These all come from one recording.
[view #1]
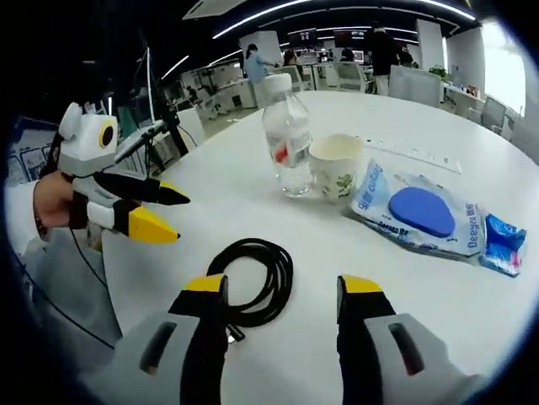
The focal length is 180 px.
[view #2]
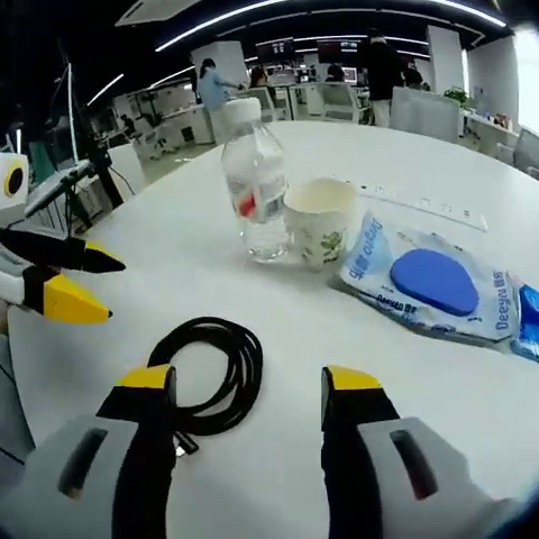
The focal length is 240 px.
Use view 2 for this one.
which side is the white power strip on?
right
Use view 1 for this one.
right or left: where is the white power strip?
right
